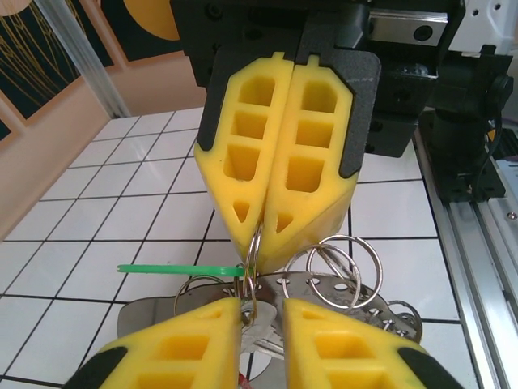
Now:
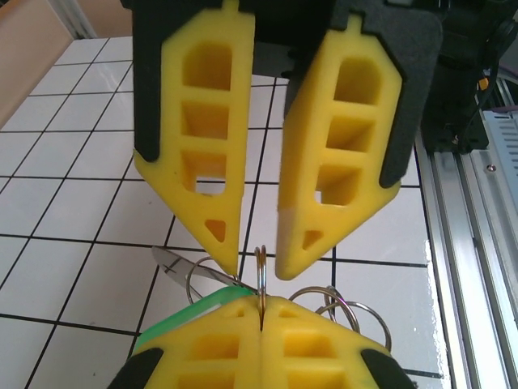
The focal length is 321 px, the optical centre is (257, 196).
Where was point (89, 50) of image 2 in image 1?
[123, 127]
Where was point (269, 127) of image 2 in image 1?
hidden
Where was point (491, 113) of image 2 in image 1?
[505, 162]
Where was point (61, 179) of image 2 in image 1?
[89, 242]
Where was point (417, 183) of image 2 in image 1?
[434, 234]
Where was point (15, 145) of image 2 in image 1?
[52, 212]
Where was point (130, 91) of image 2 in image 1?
[157, 160]
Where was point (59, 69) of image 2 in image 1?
[96, 144]
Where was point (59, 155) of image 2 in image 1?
[89, 219]
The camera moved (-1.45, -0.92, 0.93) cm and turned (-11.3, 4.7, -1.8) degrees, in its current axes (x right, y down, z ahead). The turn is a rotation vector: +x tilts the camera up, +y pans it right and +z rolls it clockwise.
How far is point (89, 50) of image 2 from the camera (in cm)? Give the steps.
Same point in image 1: (123, 127)
Lens distortion: small
With the camera's turn undone = (123, 127) rotated by (11.3, -4.7, 1.8) degrees = (84, 47)
Disparity in x = 84 - 89 = -5 px, too small to triangulate
Depth ~ 69.6 cm
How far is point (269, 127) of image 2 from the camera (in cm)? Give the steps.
Same point in image 1: hidden, so can't triangulate
Depth ~ 47.3 cm
